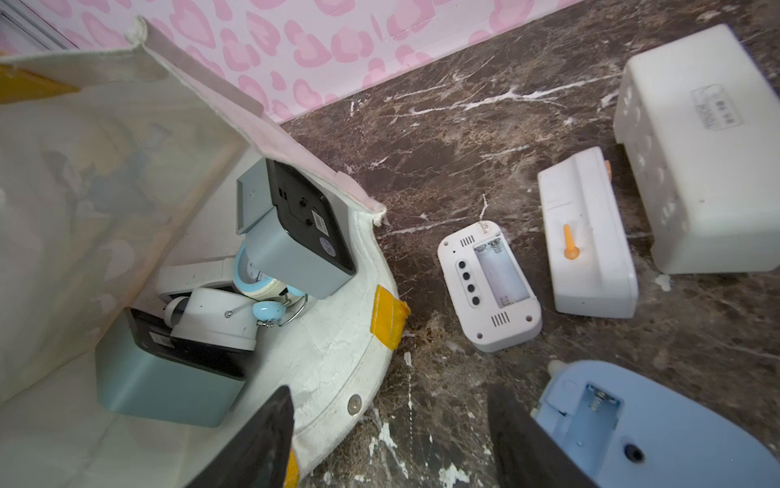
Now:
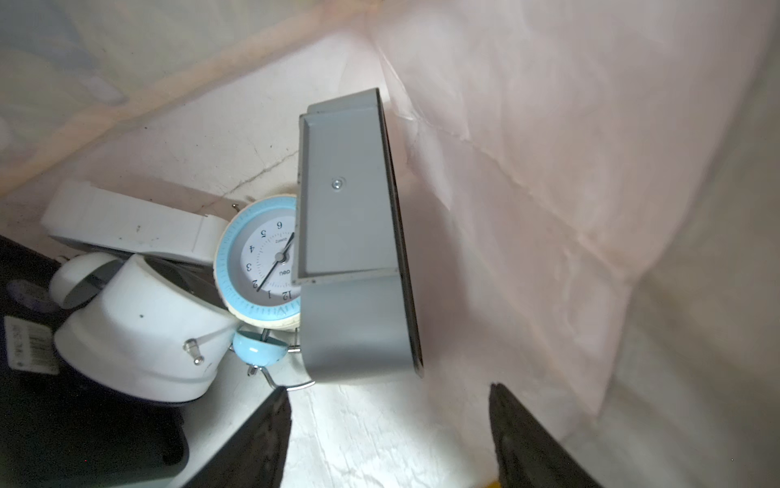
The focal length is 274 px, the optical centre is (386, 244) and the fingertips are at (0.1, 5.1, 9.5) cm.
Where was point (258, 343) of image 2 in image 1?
[263, 303]
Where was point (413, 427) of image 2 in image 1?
[355, 305]
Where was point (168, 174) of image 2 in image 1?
[206, 254]
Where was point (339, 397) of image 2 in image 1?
[318, 316]
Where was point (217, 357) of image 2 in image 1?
[249, 324]
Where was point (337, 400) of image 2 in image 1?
[317, 318]
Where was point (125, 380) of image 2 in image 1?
[202, 336]
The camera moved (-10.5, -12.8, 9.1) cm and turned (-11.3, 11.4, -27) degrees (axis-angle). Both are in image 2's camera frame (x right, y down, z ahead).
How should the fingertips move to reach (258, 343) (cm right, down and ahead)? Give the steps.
Match in image 1: (263, 303)
Lens distortion: small
Corrected for the turn = (263, 303) rotated by (11.3, -11.4, 27) degrees = (190, 171)
Shift in y = 171 − 343 = -172 px
Pixels from centre = 171 − 244 = -73 px
Depth = (focal length × move down − pixels from centre × move ahead) / shift = (274 × (-12.8) − (-73) × 9.1) / (-172) = (-3507.2 − (-664.3)) / (-172) = -2842.9 / (-172) = 16.5 cm
Right of the camera ≈ -7.8 cm
Down from the camera ≈ 5.6 cm
Offset = (right, down, depth) − fingertips = (-7.8, 5.6, 16.5) − (0.1, 5.1, 9.5) = (-7.9, 0.5, 7.0) cm
Is that point where the fingertips would close? no
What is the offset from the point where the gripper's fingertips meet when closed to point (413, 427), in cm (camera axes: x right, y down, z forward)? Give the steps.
Match in image 1: (355, 305)
Lens distortion: small
Corrected for the turn = (355, 305) rotated by (11.3, -11.4, 27) degrees = (288, 219)
Shift in y = 219 − 427 = -208 px
Pixels from centre = 219 − 244 = -25 px
Depth = (focal length × move down − pixels from centre × move ahead) / shift = (274 × (-12.8) − (-25) × 9.1) / (-208) = (-3507.2 − (-227.5)) / (-208) = -3279.7 / (-208) = 15.8 cm
Right of the camera ≈ 1.5 cm
Down from the camera ≈ 9.9 cm
Offset = (right, down, depth) − fingertips = (1.5, 9.9, 15.8) − (0.1, 5.1, 9.5) = (1.4, 4.8, 6.3) cm
Is that point where the fingertips would close? no
